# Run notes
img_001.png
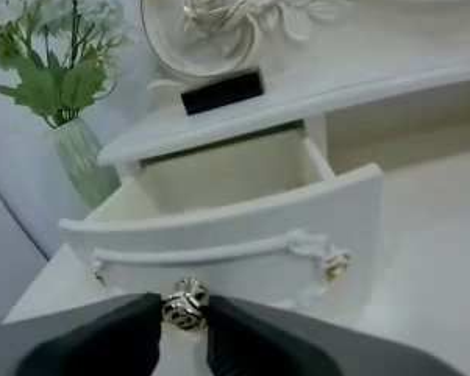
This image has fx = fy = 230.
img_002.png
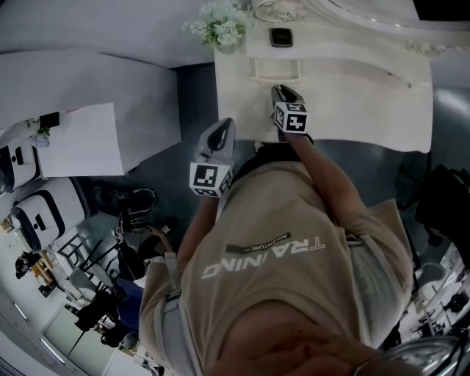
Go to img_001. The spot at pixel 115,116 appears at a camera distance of 291 mm.
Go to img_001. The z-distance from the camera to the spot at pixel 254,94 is 177 mm.
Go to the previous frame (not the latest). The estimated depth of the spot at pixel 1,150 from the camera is 421 mm.
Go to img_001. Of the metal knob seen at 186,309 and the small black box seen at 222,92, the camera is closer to the metal knob.
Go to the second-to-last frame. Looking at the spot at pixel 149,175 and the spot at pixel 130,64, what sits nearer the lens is the spot at pixel 149,175.
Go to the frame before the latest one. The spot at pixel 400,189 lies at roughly 191 mm from the camera.
